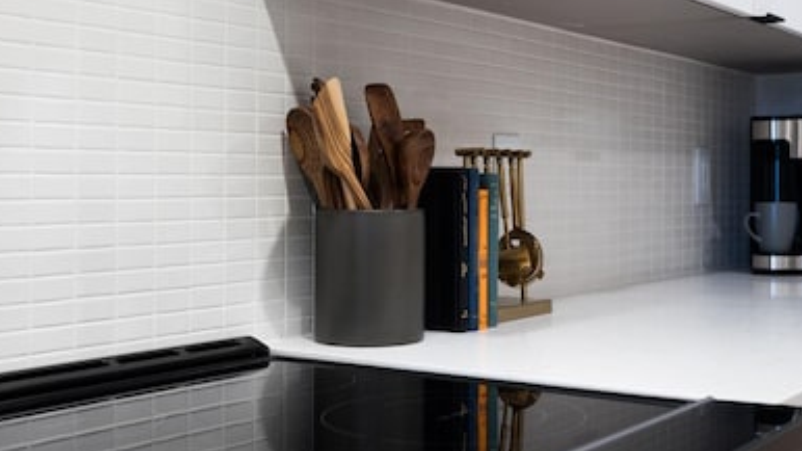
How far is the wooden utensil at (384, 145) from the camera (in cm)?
141.4
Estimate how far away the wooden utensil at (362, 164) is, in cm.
137.6
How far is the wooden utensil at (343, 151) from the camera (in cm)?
131.5
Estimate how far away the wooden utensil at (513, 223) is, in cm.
169.7
